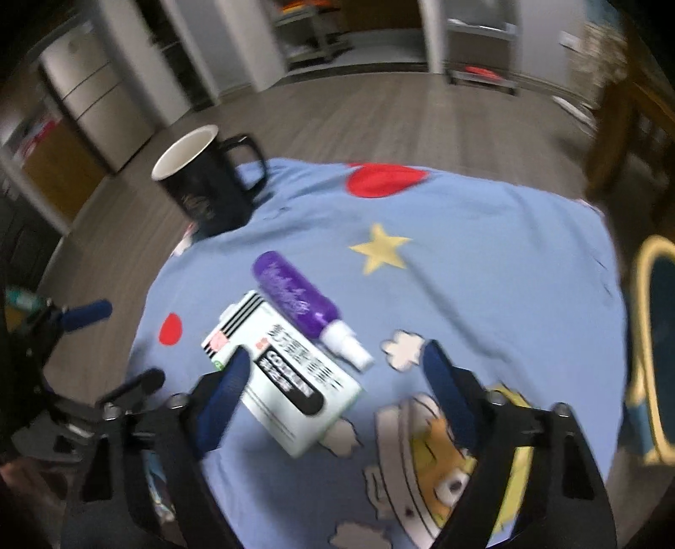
> Right or left: which direction should I push the mug to close its gap with the photo's centre line?
right
> With x increasing toward the image's left edge, which of the bottle at <315, 315> or the mug has the larger x?
the mug
